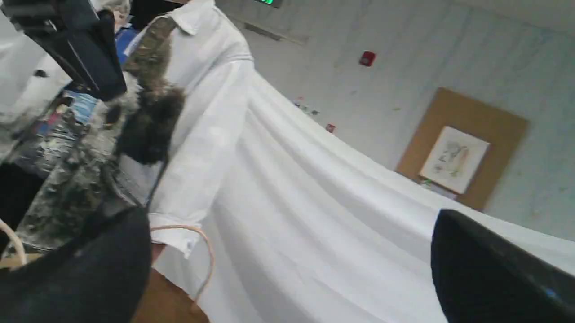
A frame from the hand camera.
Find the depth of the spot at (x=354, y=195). roughly 110.8cm
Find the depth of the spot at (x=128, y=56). roughly 81.7cm
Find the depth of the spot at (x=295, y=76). roughly 517.2cm
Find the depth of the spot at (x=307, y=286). roughly 111.9cm
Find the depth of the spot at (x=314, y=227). roughly 116.1cm
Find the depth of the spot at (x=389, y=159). roughly 449.3cm
